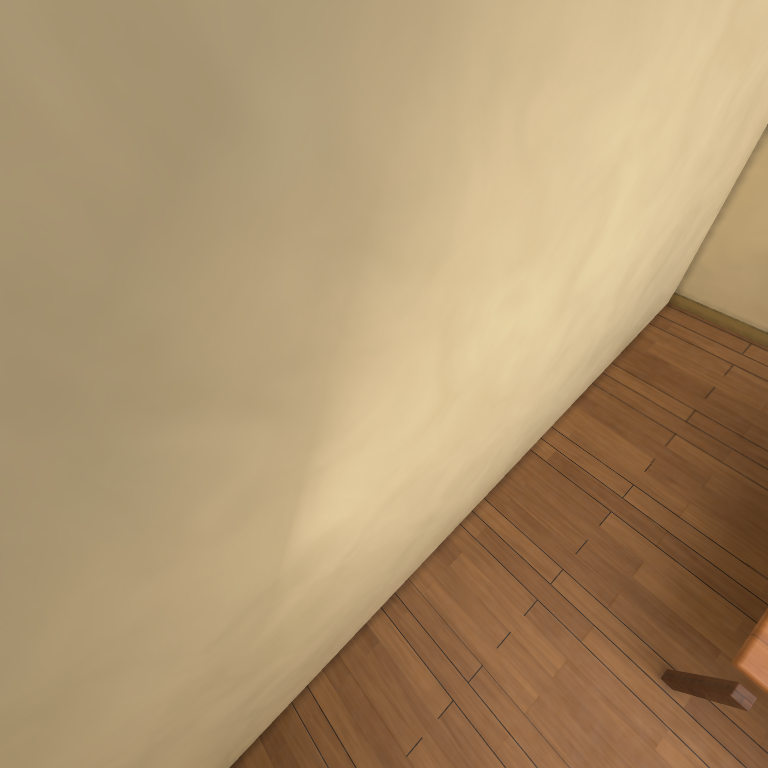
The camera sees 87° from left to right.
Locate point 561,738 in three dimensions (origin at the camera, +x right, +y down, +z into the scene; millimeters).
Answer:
(826, 1650, 1886)

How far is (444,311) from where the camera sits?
941 millimetres

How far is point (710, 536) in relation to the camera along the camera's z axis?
2173mm

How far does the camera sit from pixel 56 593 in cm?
64.1

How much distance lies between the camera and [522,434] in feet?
7.317

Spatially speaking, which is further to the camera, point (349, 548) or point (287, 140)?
point (349, 548)

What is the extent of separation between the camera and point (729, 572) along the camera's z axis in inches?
81.74

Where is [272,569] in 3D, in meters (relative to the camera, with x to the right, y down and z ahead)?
(-0.305, 0.507, 1.109)

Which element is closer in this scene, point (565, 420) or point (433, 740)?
point (433, 740)

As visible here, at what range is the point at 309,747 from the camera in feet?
6.764

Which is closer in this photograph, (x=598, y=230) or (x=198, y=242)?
(x=198, y=242)

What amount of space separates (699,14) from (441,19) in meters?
0.878

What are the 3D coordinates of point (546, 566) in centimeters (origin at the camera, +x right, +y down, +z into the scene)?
(90.6, 101.7, 225.9)

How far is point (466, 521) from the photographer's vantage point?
247.0 cm

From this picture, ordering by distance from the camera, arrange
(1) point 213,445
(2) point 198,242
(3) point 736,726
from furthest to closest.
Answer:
(3) point 736,726
(1) point 213,445
(2) point 198,242

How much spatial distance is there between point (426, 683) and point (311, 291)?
226.3 centimetres

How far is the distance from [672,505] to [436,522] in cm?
137.9

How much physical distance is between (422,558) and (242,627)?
4.372ft

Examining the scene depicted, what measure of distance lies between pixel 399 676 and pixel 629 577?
4.351ft

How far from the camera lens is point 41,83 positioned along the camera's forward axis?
0.326 metres

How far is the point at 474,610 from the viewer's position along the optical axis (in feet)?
7.288

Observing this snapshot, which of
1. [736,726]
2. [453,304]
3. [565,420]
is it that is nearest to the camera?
[453,304]

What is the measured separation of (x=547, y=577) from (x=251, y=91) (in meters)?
2.494
